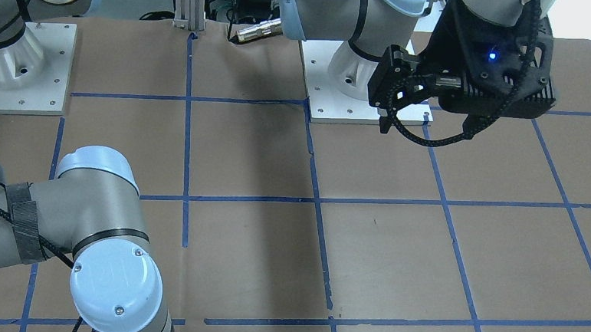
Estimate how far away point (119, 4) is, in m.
2.273
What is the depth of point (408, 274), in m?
0.915
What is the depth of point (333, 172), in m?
1.021
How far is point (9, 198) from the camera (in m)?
0.503
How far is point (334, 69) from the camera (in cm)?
110.2
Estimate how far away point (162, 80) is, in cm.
111.2
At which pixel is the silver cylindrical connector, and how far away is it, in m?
(264, 28), 1.173 m
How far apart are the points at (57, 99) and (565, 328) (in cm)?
100.5
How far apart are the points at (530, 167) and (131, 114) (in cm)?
79.0
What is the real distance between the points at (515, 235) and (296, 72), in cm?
54.5
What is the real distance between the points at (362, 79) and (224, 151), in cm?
31.2
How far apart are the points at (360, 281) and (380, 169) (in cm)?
25.4
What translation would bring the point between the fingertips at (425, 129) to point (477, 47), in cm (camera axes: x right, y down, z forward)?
-1.9, -3.1, -16.3
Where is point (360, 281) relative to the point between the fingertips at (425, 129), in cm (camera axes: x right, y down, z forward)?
0.9, 18.9, 31.8
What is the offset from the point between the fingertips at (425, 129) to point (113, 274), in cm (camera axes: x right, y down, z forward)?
-31.3, 15.0, -12.8
